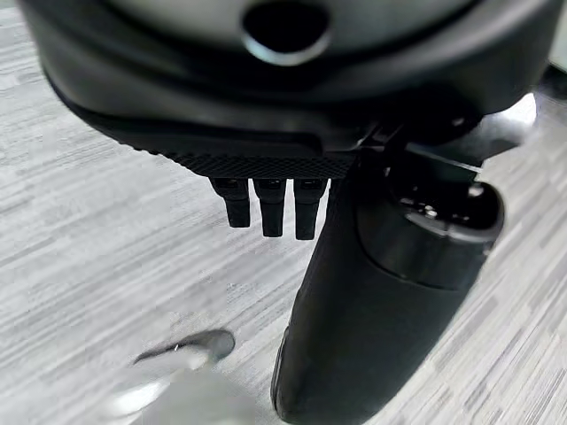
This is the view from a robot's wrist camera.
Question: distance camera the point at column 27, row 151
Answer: 22.3 in

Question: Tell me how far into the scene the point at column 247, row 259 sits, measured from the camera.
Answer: 23.3 in

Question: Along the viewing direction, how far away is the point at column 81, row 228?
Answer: 21.3 in

